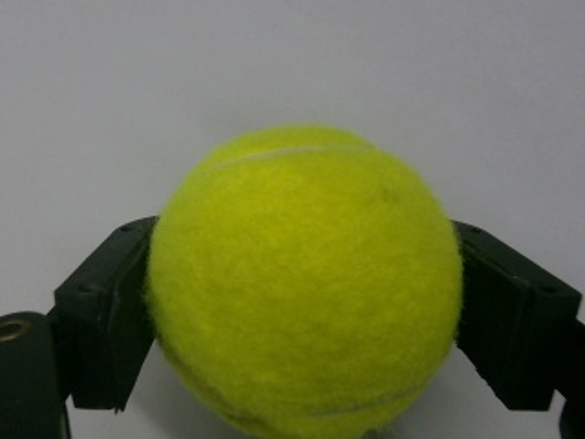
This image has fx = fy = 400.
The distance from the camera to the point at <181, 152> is 13.9 cm.
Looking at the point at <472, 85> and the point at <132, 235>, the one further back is the point at <472, 85>.
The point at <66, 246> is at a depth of 12.2 cm.
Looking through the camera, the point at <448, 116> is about 15.4 cm away.
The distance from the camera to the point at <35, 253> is 12.0 cm.
